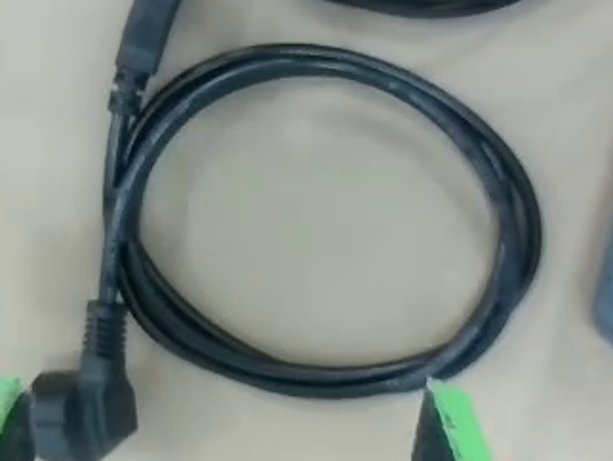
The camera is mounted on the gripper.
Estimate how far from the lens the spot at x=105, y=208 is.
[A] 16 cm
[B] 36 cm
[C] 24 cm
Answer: C
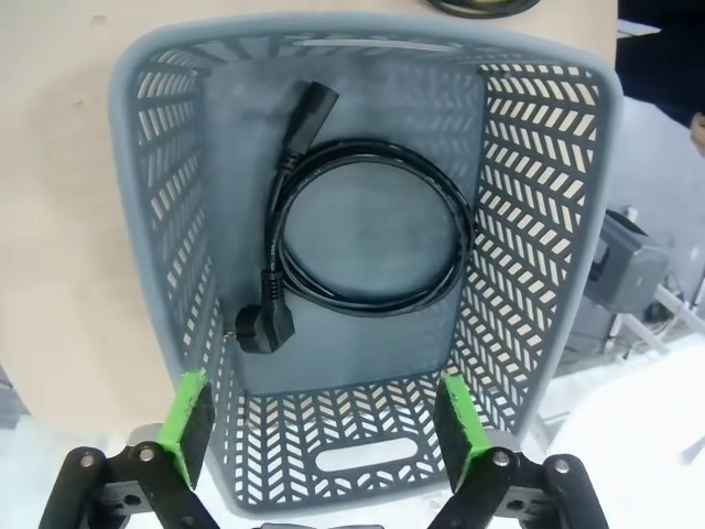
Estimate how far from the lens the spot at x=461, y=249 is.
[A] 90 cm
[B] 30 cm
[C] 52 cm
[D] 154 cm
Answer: B
